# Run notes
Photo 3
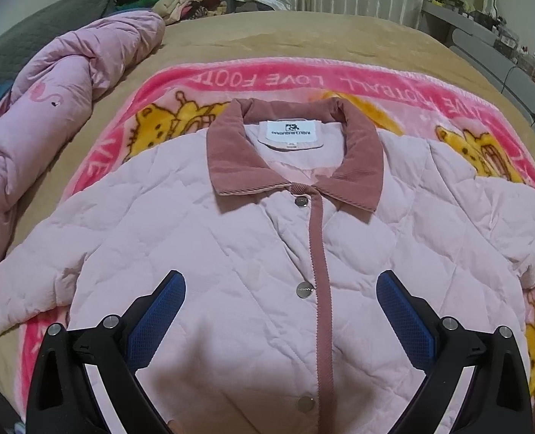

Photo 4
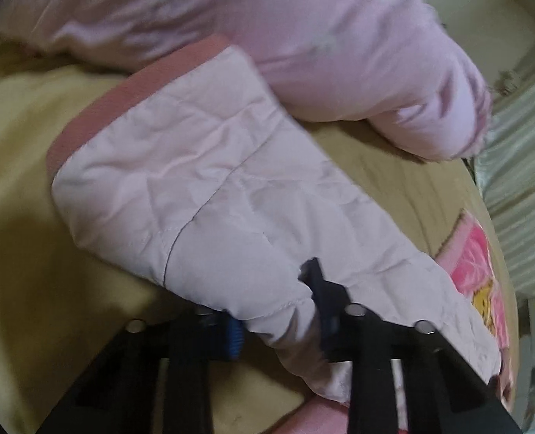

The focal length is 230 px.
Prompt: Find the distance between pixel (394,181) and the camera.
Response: 31.2 cm

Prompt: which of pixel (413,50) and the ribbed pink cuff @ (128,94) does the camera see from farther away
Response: Pixel (413,50)

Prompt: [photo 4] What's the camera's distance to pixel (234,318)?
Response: 8.5 cm

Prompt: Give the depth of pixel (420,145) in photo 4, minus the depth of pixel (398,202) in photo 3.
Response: 7.6 cm

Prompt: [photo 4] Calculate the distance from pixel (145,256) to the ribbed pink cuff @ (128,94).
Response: 8.2 cm

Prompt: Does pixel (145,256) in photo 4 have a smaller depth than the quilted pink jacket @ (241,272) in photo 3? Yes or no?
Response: Yes

